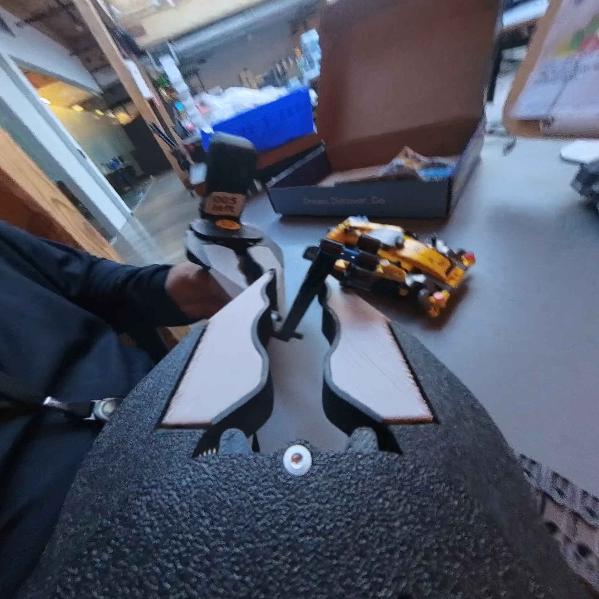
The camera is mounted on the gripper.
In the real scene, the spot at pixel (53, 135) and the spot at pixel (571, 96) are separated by 5.33 metres, point to point.
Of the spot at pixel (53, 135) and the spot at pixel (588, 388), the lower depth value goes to the spot at pixel (588, 388).
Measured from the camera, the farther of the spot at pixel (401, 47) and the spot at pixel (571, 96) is the spot at pixel (401, 47).
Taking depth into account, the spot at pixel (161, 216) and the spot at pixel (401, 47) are 4.31 metres apart.
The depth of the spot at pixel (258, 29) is 4.86 metres.
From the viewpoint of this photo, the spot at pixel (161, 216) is 3.97 metres away.
